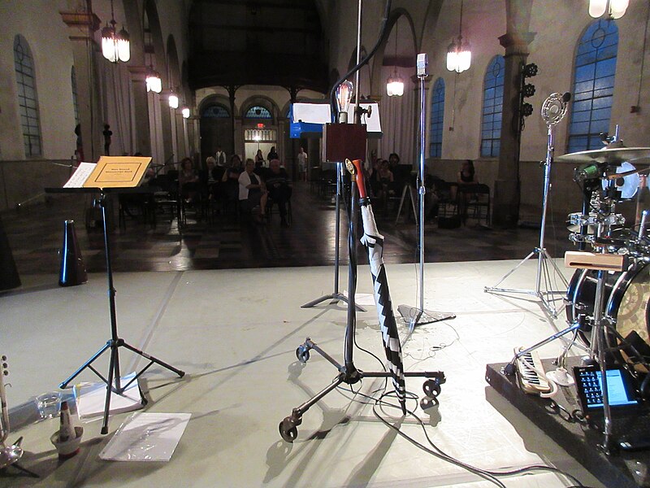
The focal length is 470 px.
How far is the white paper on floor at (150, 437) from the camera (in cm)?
202.0
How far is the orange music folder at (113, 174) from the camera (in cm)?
231.1
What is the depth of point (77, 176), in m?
2.363
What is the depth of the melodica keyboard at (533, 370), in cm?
222.7
